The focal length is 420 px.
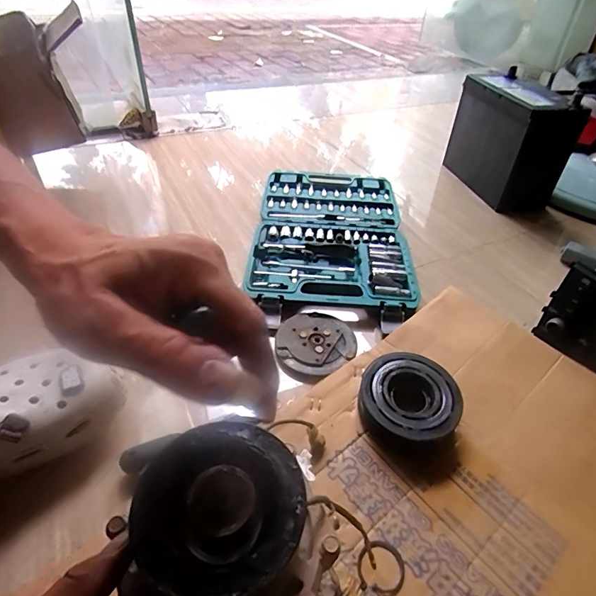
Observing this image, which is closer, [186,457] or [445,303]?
[186,457]

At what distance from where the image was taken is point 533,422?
43.7 cm

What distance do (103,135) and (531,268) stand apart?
3.186 feet

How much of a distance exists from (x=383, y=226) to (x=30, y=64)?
625 mm

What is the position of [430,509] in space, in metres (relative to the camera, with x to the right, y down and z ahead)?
(0.120, 0.189, 0.380)

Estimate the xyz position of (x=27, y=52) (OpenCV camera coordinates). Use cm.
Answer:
(-42.5, -38.7, 65.0)

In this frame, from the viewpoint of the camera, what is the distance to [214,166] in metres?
0.916

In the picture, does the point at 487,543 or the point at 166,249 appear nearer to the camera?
the point at 166,249

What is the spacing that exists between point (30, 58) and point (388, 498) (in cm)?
80.5

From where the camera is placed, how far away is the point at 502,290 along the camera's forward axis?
64.0 centimetres

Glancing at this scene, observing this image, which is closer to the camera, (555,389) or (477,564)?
(477,564)

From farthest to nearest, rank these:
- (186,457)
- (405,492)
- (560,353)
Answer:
(560,353) → (405,492) → (186,457)

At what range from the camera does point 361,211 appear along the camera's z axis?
0.742m

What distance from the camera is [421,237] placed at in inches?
29.61

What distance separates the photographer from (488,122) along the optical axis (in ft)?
2.626

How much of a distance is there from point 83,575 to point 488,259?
2.199ft

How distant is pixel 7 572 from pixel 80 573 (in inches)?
8.67

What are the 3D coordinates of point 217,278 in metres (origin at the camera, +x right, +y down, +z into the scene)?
(-0.035, -0.009, 0.182)

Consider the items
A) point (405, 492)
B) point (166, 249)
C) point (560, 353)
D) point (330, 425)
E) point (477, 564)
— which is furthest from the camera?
point (560, 353)

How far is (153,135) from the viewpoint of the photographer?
0.982 m

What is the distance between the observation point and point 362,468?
0.408 metres

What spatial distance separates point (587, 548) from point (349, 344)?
293 millimetres

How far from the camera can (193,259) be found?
18.0 centimetres
